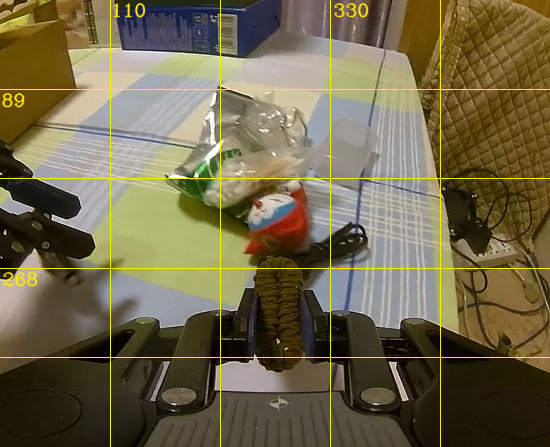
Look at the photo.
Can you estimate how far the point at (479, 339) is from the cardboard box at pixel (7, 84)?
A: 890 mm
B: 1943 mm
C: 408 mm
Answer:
A: 890 mm
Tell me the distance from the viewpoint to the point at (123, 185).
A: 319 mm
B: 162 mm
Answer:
A: 319 mm
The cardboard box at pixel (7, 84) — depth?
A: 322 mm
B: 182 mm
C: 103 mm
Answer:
A: 322 mm
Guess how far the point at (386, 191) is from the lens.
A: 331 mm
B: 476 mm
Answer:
A: 331 mm
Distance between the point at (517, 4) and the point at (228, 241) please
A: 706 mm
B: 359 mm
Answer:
A: 706 mm
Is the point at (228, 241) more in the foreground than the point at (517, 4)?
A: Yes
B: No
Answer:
A: Yes
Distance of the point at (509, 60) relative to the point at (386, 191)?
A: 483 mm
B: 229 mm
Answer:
A: 483 mm
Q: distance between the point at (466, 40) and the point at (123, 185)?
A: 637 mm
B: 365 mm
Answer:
A: 637 mm
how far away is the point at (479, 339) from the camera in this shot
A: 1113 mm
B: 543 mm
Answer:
B: 543 mm
